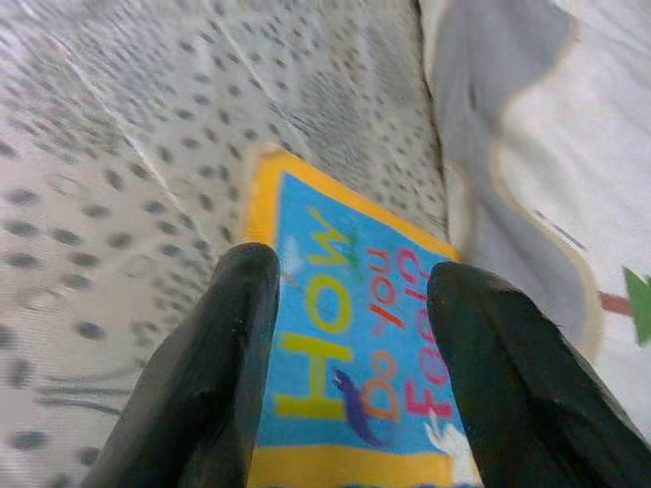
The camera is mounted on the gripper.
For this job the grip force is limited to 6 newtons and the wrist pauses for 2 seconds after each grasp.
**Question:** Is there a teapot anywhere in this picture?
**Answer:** No, there is no teapot in view.

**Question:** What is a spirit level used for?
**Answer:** A spirit level is used to check whether a surface is perfectly horizontal or vertical.

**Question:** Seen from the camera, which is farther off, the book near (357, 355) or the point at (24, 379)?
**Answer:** The book near (357, 355).

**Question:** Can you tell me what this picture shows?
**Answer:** Two dark gripper fingers are positioned around a blue book-like item with an orange-yellow border and colourful lettering, with spotted and patterned material behind it.

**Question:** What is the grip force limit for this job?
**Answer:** The grip force limit is 6 newtons.

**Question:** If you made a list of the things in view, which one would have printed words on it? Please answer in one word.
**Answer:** Book

